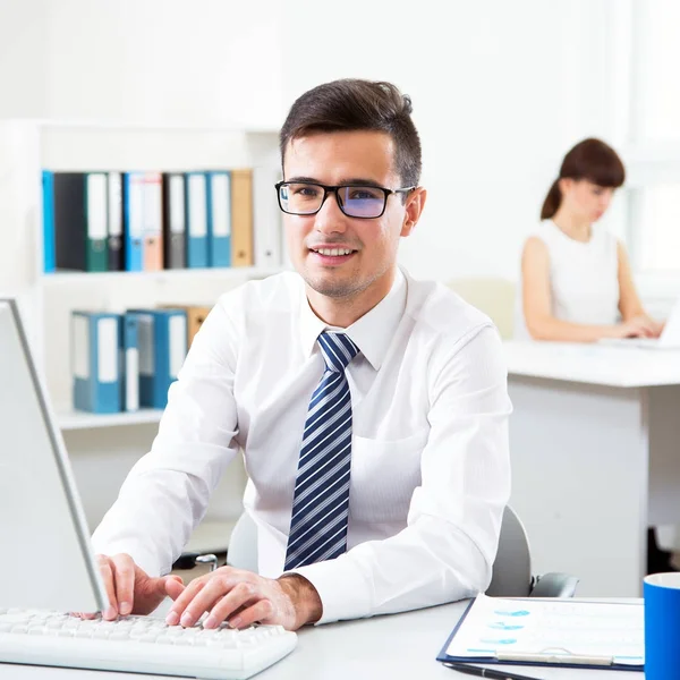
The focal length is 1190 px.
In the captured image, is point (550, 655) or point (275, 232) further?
point (275, 232)

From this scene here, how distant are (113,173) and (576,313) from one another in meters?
1.72

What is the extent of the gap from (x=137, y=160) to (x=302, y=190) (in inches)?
96.6

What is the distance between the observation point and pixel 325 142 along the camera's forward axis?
5.38 feet

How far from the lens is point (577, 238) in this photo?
4.27 metres

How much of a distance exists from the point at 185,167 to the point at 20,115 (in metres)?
0.60

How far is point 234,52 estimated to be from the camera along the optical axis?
13.6ft

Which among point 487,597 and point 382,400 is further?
point 382,400

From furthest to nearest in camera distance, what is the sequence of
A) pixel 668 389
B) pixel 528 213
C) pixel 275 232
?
pixel 528 213 → pixel 275 232 → pixel 668 389

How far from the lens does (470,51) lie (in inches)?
195

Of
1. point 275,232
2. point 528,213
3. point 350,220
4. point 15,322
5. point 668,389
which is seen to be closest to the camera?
point 15,322

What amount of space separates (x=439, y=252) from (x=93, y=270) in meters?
1.79

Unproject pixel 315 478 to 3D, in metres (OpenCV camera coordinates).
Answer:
(-0.03, 0.19, 1.64)

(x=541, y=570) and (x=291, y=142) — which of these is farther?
(x=541, y=570)

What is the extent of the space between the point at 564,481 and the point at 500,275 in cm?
203

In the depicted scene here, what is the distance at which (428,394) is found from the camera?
1.66m

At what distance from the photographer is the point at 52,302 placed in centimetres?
381

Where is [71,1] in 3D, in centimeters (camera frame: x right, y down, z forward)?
(-86, -108, 380)

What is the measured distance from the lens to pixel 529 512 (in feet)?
10.8

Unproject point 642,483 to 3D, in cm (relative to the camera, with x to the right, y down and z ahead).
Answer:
(75, 36, 295)

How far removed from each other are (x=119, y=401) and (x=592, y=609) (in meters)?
2.57

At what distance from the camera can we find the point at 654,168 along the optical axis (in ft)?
15.9

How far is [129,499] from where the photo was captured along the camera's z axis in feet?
5.18
